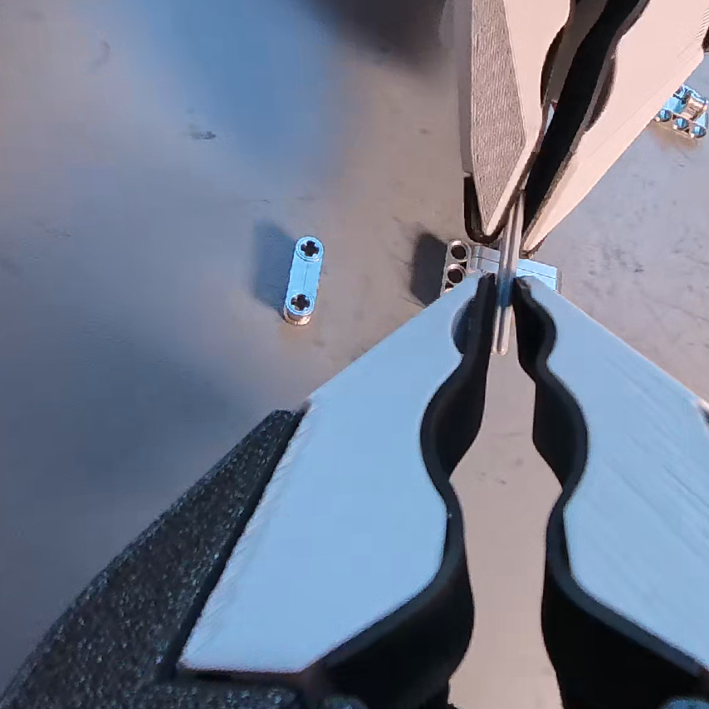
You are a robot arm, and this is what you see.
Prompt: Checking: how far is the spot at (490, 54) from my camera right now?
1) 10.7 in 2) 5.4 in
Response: 2

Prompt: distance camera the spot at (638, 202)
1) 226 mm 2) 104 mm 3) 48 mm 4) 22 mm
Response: 1

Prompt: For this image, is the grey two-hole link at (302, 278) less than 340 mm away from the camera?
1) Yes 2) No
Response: 1

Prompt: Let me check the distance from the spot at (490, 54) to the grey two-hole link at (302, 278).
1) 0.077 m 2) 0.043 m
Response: 1

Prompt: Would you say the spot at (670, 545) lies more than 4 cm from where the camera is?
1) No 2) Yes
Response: 2

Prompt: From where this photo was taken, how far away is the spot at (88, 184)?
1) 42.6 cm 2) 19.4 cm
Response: 2

